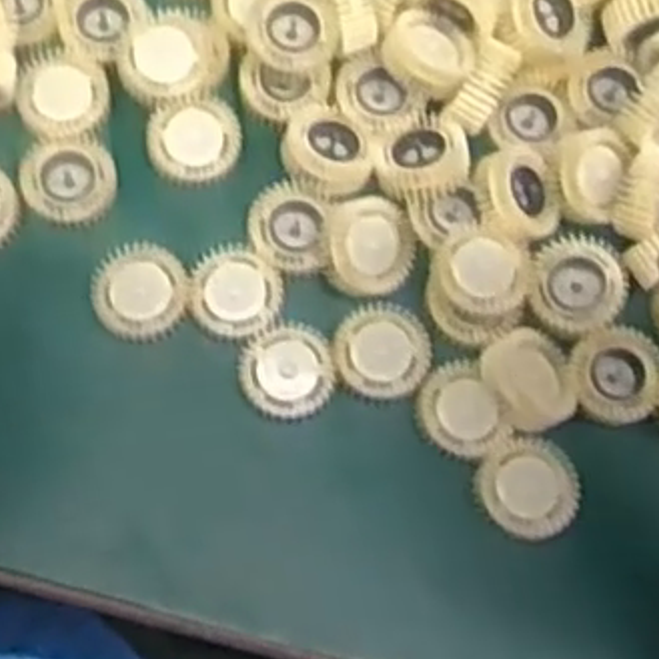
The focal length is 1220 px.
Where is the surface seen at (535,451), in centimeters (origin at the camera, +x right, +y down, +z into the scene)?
(6.5, 3.9, 39.7)

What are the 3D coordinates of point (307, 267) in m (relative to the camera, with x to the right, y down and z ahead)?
(-0.008, -0.021, 0.404)

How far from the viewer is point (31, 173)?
1.290 ft

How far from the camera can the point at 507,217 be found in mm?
406

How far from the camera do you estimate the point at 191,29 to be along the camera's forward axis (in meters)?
0.403

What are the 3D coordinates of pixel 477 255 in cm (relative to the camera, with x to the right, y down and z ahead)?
(4.7, -2.4, 39.9)

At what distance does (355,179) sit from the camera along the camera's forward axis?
1.343 feet

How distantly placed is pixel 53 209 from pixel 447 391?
5.55 inches

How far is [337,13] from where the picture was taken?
16.23 inches

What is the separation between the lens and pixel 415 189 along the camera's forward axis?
0.412 metres

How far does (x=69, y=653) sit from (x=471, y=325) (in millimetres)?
233

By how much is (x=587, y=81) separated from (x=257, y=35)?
0.392ft

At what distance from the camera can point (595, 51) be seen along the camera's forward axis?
1.441 ft

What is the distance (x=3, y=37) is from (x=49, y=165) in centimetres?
4.5

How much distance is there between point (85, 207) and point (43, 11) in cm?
7.2

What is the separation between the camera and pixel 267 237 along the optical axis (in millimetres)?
405

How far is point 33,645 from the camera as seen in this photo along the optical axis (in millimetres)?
518
